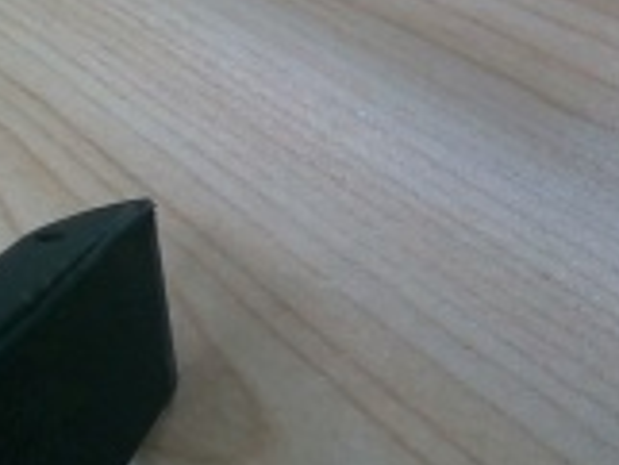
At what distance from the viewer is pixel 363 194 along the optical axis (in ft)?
0.352

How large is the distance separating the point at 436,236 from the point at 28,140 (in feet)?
0.185

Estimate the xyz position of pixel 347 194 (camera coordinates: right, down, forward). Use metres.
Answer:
(0.005, -0.005, 0.108)

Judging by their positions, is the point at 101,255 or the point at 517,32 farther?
the point at 517,32

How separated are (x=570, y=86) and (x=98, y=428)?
7.0cm

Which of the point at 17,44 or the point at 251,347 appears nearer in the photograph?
the point at 251,347

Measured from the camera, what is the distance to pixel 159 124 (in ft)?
0.385

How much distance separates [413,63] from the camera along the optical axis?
0.372ft

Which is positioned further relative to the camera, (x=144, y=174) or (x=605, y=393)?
(x=144, y=174)

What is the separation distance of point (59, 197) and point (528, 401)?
0.065 m

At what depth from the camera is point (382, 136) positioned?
0.110m

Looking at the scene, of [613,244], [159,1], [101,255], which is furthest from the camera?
[159,1]

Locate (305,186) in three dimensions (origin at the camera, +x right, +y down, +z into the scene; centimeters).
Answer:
(0.0, -0.6, 10.9)

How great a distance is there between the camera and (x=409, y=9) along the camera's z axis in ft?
0.384

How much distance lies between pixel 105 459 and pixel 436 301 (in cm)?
4.0

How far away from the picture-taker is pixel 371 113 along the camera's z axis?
0.112m

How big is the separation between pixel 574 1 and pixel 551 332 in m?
0.048

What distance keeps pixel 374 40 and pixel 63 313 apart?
6.2 cm

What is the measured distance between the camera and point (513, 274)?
99 millimetres

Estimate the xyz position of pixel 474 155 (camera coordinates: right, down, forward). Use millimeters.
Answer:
(21, -10, 106)

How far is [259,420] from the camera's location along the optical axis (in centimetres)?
9.9

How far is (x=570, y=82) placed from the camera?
108 millimetres

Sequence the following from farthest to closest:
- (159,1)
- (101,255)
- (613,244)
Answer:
1. (159,1)
2. (613,244)
3. (101,255)
